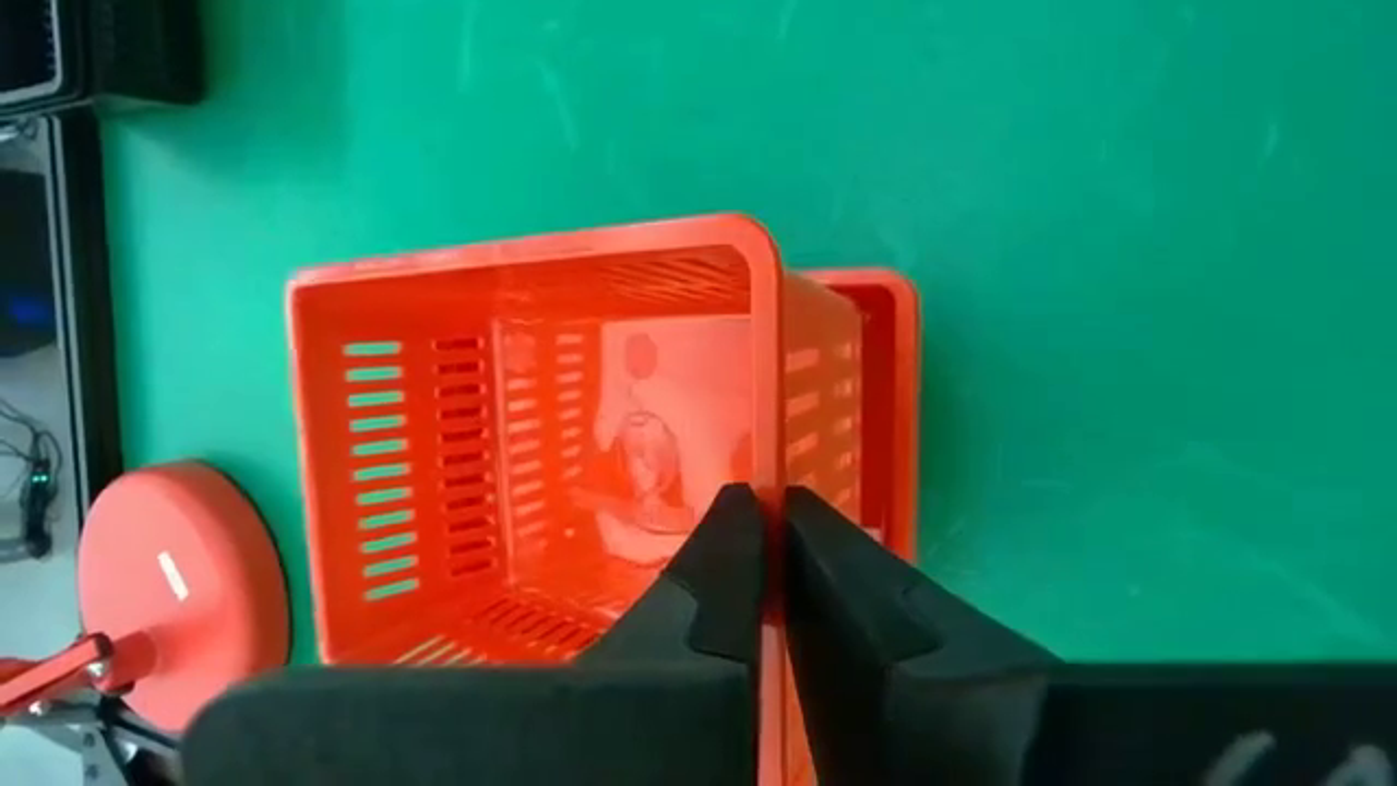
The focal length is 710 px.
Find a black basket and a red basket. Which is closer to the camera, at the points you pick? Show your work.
Black basket: pixel (110, 53), depth ≈ 31.9 cm
Red basket: pixel (555, 378), depth ≈ 22.0 cm
Compare the depths: 22.0 < 31.9
Answer: red basket
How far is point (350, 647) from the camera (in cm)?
19.6
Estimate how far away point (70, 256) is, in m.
0.399
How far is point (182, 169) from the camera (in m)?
0.380
